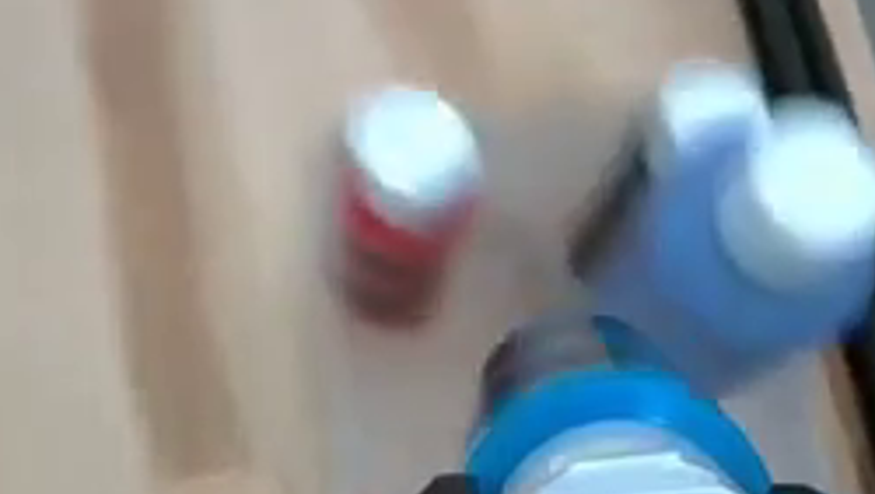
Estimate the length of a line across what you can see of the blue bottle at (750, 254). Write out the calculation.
Real span ~ 4.8 cm
Edge pixels: (692, 159), (807, 348)
Apparent span = sqrt((807 - 692)**2 + (348 - 159)**2) = 221 px
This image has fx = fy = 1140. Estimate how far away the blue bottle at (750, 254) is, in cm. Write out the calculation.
Distance = focal length * real span / apparent span = 1140 * 4.8 / 221 = 24.8 cm
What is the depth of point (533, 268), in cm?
37.8
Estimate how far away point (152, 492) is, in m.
0.338
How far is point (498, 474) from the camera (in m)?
0.109
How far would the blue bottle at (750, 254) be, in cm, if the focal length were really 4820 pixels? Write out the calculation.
Distance = focal length * real span / apparent span = 4820 * 4.8 / 221 = 104.7 cm
